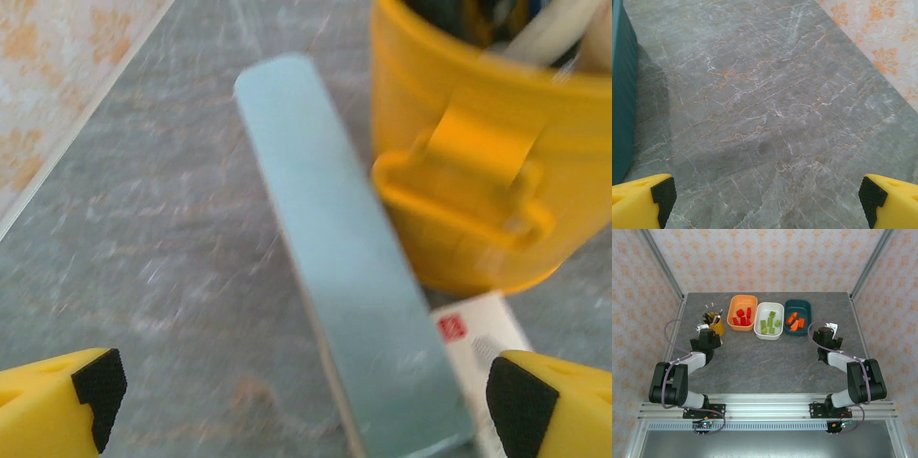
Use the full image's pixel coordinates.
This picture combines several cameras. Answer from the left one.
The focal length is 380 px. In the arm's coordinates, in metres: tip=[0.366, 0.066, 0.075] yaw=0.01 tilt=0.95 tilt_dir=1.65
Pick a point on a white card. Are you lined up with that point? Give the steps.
White card: at (478, 329)
Spot straight below the gripper: (326, 391)
Gap right in the picture ≈ 0.058 m
Gap up in the picture ≈ 0.018 m
Picture right, in the arm's axes = (cos(yaw), sin(yaw)) = (cos(0.01), sin(0.01)) = (1.000, 0.010)
Picture up, in the arm's axes = (-sin(yaw), cos(yaw)) = (-0.010, 1.000)
Move = gap right × picture right + gap up × picture up = 0.058 × (1.000, 0.010) + 0.018 × (-0.010, 1.000) = (0.058, 0.019) m
Target = tip + move = (0.366, 0.066) + (0.058, 0.019) = (0.424, 0.085) m
Distance to move = √(0.058² + 0.019²) = 0.061 m
Lined up (within 0.02 m)? 0.061 ≥ 0.02, so no
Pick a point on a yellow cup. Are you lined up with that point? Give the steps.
Yellow cup: at (478, 181)
Spot straight below the gripper: (326, 391)
Gap right in the picture ≈ 0.043 m
Gap up in the picture ≈ 0.037 m
Picture right, in the arm's axes = (cos(yaw), sin(yaw)) = (cos(0.01), sin(0.01)) = (1.000, 0.010)
Picture up, in the arm's axes = (-sin(yaw), cos(yaw)) = (-0.010, 1.000)
Move = gap right × picture right + gap up × picture up = 0.043 × (1.000, 0.010) + 0.037 × (-0.010, 1.000) = (0.043, 0.037) m
Target = tip + move = (0.366, 0.066) + (0.043, 0.037) = (0.409, 0.103) m
Distance to move = √(0.043² + 0.037²) = 0.057 m
Lined up (within 0.02 m)? 0.057 ≥ 0.02, so no
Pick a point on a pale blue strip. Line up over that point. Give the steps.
Pale blue strip: at (335, 277)
Spot straight below the gripper: (326, 391)
Gap right in the picture ≈ 0.008 m
Gap up in the picture ≈ 0.027 m
Picture right, in the arm's axes = (cos(yaw), sin(yaw)) = (cos(0.01), sin(0.01)) = (1.000, 0.010)
Picture up, in the arm's axes = (-sin(yaw), cos(yaw)) = (-0.010, 1.000)
Move = gap right × picture right + gap up × picture up = 0.008 × (1.000, 0.010) + 0.027 × (-0.010, 1.000) = (0.008, 0.027) m
Target = tip + move = (0.366, 0.066) + (0.008, 0.027) = (0.374, 0.093) m
Distance to move = √(0.008² + 0.027²) = 0.028 m
Lined up before moving (within 0.02 m)? 0.028 ≥ 0.02, so no
